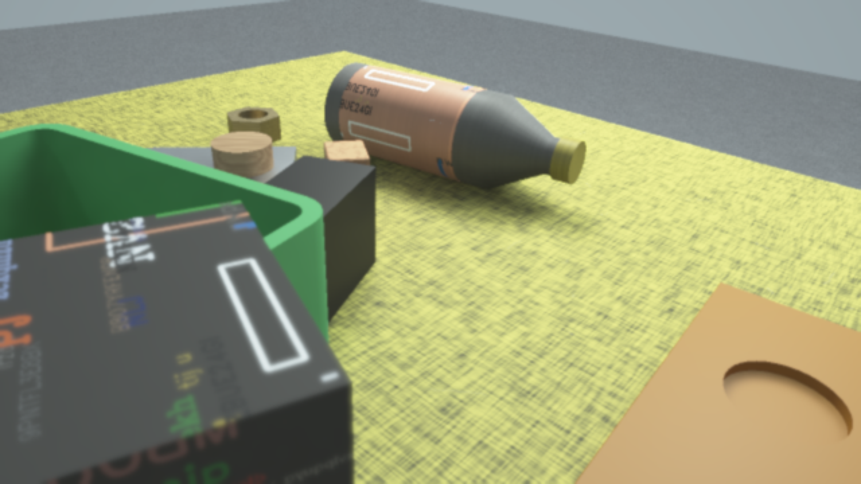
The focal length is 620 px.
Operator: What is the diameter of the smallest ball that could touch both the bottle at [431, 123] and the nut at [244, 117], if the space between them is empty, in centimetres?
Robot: 5.5
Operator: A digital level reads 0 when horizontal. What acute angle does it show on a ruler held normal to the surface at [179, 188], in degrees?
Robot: 0
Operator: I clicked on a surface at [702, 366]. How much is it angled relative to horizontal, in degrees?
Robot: 0
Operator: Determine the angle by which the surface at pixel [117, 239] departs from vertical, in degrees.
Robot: 90
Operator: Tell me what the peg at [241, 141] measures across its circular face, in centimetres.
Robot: 4.0
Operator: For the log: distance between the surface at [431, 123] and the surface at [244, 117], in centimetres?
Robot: 18.4
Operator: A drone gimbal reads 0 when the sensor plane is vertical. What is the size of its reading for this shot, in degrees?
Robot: 29
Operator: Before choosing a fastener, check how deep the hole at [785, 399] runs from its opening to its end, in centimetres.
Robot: 0.6
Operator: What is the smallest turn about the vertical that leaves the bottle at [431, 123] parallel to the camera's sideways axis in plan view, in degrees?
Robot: 33
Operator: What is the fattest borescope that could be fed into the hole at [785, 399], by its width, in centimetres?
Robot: 4.8
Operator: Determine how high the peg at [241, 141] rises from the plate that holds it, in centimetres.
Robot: 1.8
